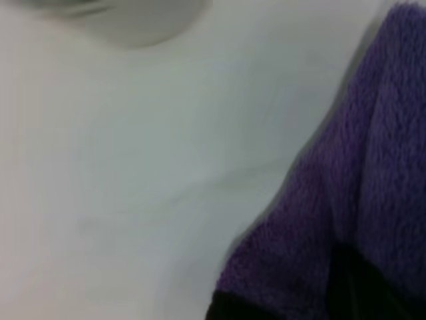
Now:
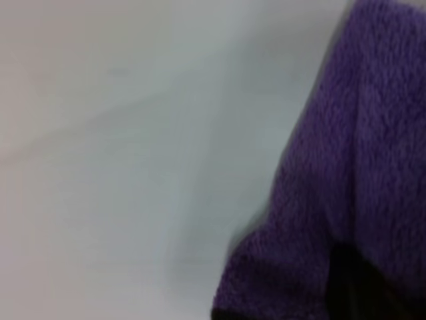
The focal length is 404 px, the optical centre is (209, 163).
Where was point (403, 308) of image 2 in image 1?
on the gripper
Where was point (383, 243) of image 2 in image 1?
moved
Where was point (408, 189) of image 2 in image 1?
moved
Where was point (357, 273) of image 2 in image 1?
on the gripper
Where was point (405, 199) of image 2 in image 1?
moved
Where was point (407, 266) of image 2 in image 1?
on the gripper
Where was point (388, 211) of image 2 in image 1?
moved
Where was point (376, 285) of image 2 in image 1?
on the gripper
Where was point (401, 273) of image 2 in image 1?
on the gripper
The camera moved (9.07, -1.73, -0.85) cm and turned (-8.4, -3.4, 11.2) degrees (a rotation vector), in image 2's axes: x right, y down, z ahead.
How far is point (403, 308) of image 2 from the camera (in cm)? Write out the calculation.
Match in image 1: it moves with the camera, so can't triangulate
Depth by eye ≈ 11.5 cm
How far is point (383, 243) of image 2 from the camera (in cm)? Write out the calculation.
Match in image 1: it moved, so can't triangulate
Depth by eye ≈ 11.7 cm
